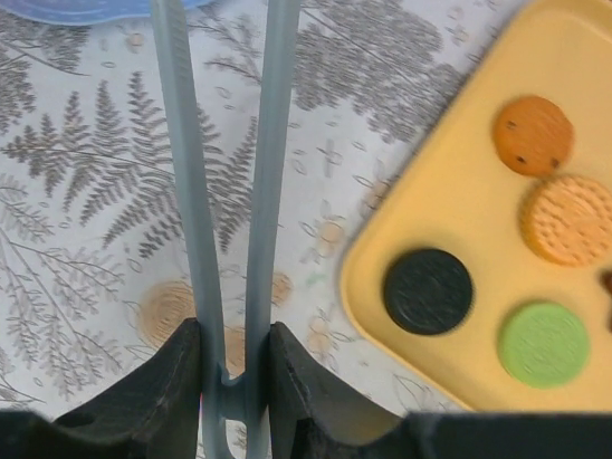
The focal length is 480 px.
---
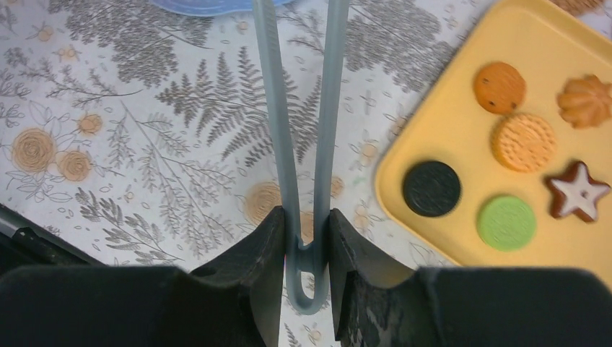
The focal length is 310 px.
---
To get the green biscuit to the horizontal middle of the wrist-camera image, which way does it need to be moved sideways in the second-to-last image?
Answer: Left.
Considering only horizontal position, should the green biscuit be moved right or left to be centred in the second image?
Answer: Left.
